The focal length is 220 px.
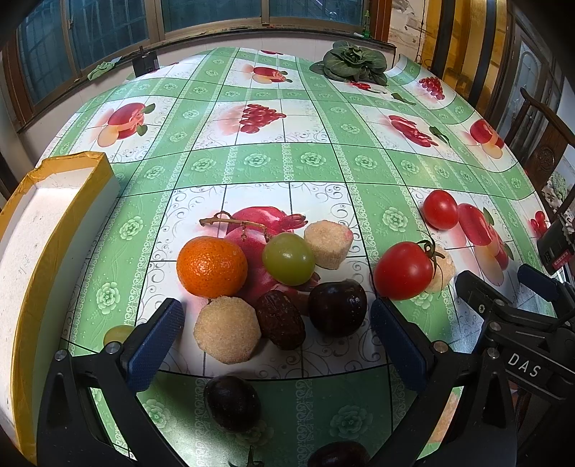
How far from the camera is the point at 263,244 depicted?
136mm

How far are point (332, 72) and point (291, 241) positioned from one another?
436 mm

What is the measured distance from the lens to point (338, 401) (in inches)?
3.22

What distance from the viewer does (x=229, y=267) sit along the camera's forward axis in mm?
97

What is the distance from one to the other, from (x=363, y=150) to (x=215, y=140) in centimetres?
15.2

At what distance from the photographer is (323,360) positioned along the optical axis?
3.74 inches

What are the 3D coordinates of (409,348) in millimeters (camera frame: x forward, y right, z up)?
(64, 50, -42)

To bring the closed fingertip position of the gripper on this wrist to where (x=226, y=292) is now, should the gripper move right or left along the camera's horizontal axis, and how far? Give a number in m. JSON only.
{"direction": "left", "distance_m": 0.023}

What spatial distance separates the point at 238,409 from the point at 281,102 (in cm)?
32.9

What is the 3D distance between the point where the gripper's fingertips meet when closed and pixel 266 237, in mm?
35

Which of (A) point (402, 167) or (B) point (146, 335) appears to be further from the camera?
(A) point (402, 167)

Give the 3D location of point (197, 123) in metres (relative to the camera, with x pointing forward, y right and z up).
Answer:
(0.239, -0.099, 0.139)

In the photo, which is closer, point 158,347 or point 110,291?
point 158,347

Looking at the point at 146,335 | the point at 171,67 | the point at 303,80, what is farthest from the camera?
the point at 303,80

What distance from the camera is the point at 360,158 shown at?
190 mm

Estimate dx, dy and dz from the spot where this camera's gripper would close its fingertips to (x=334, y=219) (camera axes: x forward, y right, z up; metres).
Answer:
(0.017, 0.040, 0.046)

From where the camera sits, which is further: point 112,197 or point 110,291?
point 112,197

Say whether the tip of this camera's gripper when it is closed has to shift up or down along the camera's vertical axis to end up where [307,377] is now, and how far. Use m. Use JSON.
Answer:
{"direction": "down", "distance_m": 0.034}

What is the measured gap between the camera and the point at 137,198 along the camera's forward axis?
16.4cm

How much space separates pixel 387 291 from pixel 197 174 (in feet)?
0.547

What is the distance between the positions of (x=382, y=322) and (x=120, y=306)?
0.149 metres

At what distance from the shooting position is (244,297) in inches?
4.57

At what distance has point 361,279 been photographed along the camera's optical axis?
122 millimetres

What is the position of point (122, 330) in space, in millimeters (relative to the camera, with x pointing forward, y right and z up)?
(93, -86, -53)

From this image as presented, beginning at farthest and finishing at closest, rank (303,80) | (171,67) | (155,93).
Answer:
(303,80)
(171,67)
(155,93)

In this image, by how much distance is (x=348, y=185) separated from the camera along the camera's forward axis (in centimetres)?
16.8

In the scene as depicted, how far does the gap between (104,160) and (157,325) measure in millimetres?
145
